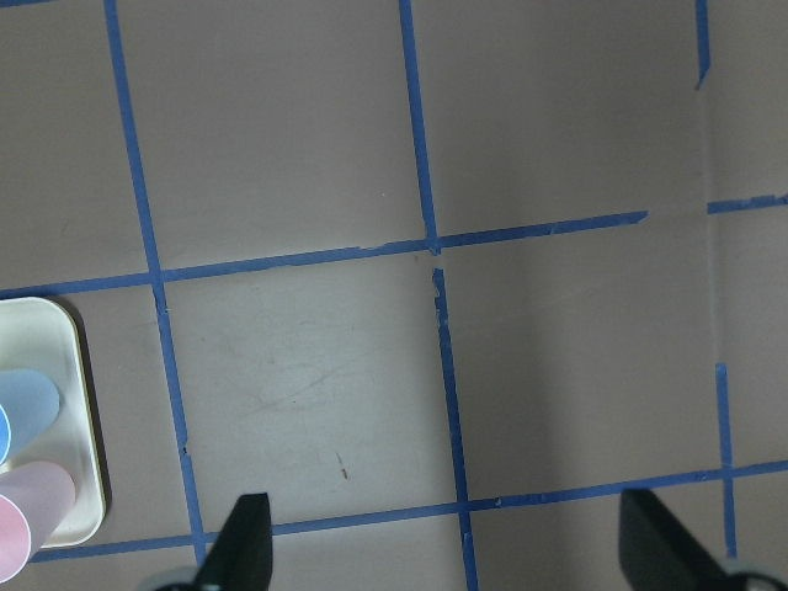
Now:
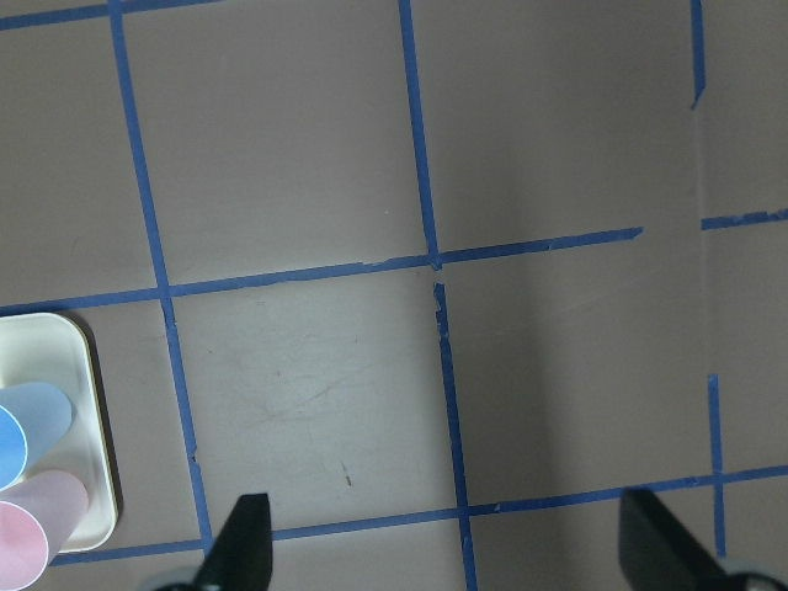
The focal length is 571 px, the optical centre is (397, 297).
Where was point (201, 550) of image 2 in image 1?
[192, 547]
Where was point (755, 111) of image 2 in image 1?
[761, 92]
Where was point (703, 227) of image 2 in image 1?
[709, 211]
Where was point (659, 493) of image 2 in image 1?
[661, 490]
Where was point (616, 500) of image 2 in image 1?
[617, 497]
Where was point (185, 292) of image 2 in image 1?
[177, 277]
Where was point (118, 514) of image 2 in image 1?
[106, 506]
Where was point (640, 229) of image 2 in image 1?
[645, 213]
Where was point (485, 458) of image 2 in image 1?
[486, 450]
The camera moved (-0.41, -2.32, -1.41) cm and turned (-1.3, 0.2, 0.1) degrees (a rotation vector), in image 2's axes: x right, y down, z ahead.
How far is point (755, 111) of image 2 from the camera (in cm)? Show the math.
In image 1: (761, 92)
Lens distortion: small
Without the rotation = (761, 92) rotated by (1.3, -0.2, -0.1) degrees = (761, 77)
Disparity in y = 77 - 111 = -34 px
Pixels from centre = 77 - 297 = -220 px
Depth = (focal length · move down - pixels from centre · move ahead) / disparity = (571 · (-2.32) - (-220) · (-1.41)) / (-34) = (-1324.72 - 310.2) / (-34) = -1634.92 / (-34) = 48.1 cm
